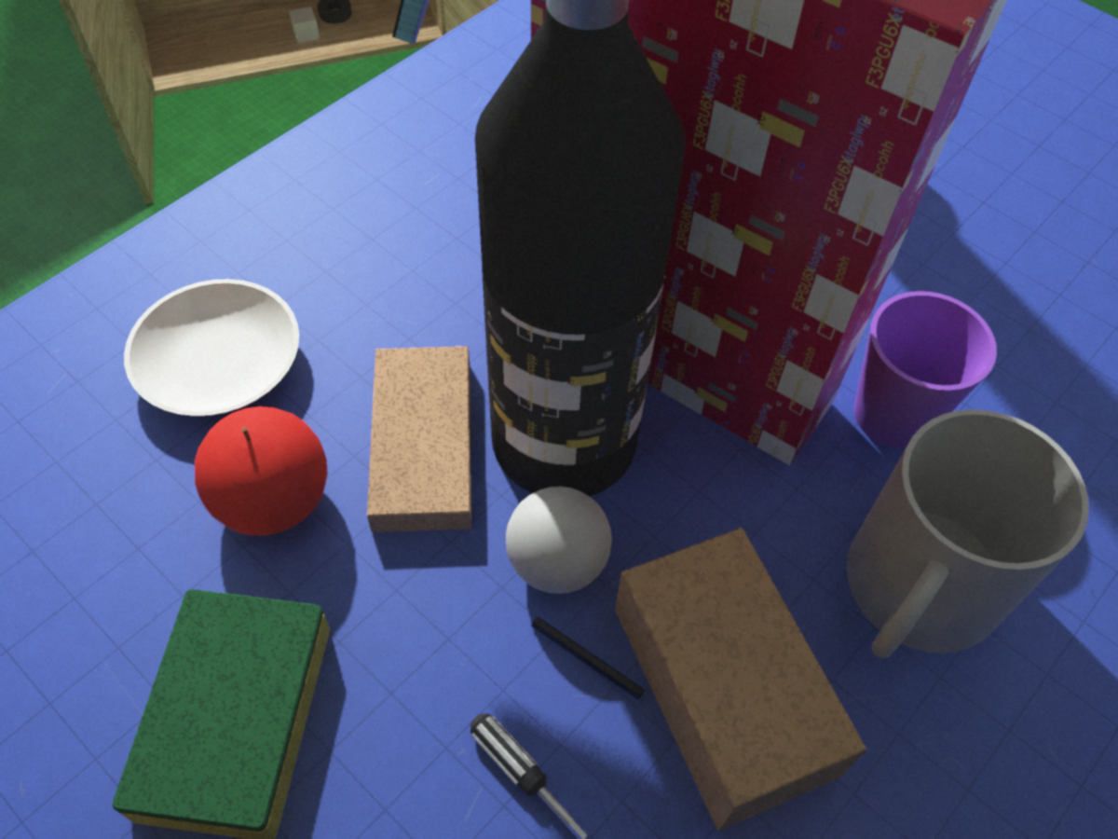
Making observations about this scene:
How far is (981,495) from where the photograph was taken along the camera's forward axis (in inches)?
22.40

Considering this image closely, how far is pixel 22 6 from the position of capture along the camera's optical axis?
2.198 m

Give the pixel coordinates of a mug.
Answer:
(981,510)

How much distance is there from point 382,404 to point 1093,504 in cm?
42.2

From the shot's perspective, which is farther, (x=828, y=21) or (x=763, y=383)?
(x=763, y=383)

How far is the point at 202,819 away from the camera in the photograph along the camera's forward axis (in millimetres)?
476

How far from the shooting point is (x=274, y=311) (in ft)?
2.159

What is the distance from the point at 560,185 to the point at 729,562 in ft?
0.731

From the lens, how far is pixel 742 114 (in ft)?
1.498

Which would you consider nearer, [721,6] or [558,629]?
[721,6]

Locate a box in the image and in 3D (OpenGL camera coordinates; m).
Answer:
(420, 440), at (-0.080, -0.012, -0.600)

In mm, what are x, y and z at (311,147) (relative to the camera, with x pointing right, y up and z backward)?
(-181, 198, -761)

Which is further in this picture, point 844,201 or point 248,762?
point 248,762

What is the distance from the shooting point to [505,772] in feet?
1.676

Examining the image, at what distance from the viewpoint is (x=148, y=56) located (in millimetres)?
2089

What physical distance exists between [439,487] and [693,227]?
7.84 inches

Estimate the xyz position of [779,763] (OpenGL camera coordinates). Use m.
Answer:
(0.100, -0.157, -0.475)

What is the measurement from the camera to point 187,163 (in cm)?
195.2

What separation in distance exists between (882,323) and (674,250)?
0.142 metres
